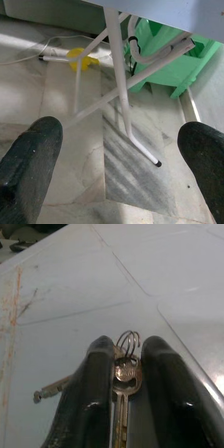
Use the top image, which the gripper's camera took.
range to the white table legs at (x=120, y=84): 50.6 cm
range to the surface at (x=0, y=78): 84.2 cm
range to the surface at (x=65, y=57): 102.3 cm
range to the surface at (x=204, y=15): 14.1 cm
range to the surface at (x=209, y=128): 8.8 cm
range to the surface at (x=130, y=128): 73.2 cm
